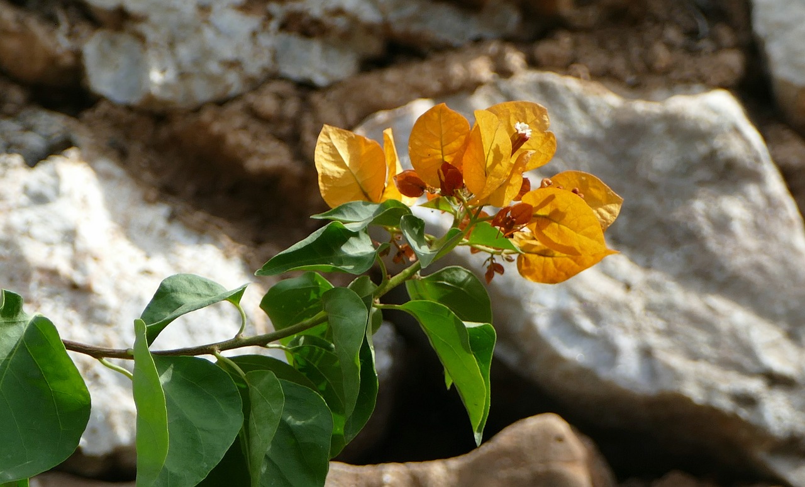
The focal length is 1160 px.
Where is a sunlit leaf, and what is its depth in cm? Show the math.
Location: (456, 357)
Edge pixels: (427, 301), (482, 435)
Size in pixels = sqrt((482 - 427)^2 + (435 - 301)^2) = 145 px
True size ≈ 5.2 cm
Depth = focal length * true size / size in pixels = 1160 * 5.2 / 145 = 41.6 cm
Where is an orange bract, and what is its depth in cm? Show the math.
Location: (436, 141)
Edge pixels: (422, 179), (450, 109)
Size in pixels = sqrt((450 - 422)^2 + (179 - 109)^2) = 75 px
True size ≈ 2.7 cm
Depth = focal length * true size / size in pixels = 1160 * 2.7 / 75 = 41.8 cm
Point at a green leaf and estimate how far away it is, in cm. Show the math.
Location: (180, 416)
Edge pixels: (140, 319), (188, 484)
Size in pixels = sqrt((188 - 140)^2 + (484 - 319)^2) = 172 px
True size ≈ 5.7 cm
Depth = focal length * true size / size in pixels = 1160 * 5.7 / 172 = 38.4 cm
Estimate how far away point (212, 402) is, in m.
0.398
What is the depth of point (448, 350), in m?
0.419
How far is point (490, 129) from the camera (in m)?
0.406
